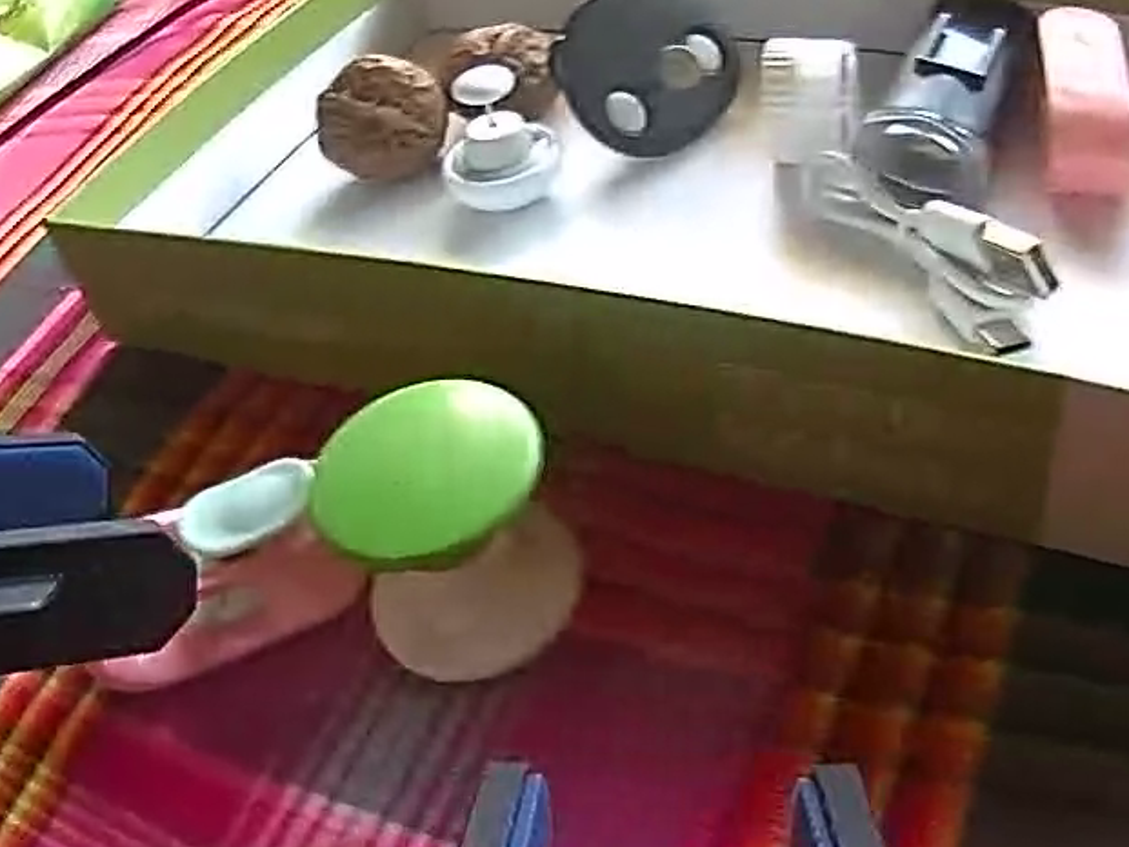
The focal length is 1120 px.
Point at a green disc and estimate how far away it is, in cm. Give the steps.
Pixel: (429, 468)
Edges: (334, 548), (515, 398)
Apparent span = √((515 - 334)² + (548 - 398)²) = 235 px
Actual span ≈ 3.2 cm
Depth = focal length · actual span / apparent span = 1120 · 3.2 / 235 = 15.3 cm
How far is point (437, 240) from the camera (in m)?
0.232
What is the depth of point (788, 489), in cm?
17.3
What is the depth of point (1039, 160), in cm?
21.8
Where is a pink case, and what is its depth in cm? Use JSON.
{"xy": [1086, 73], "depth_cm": 20.0}
